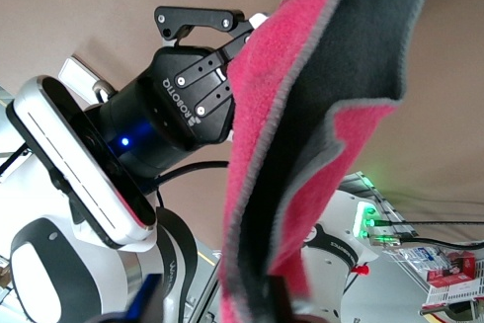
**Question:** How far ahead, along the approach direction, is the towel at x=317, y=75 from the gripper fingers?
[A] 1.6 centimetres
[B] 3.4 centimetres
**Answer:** [A] 1.6 centimetres

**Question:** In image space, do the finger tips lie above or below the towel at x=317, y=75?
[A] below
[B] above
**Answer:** [A] below

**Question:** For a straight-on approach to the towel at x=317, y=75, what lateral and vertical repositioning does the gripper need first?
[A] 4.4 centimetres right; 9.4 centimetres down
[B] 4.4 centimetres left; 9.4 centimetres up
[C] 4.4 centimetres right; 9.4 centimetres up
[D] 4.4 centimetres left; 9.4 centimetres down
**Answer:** [C] 4.4 centimetres right; 9.4 centimetres up

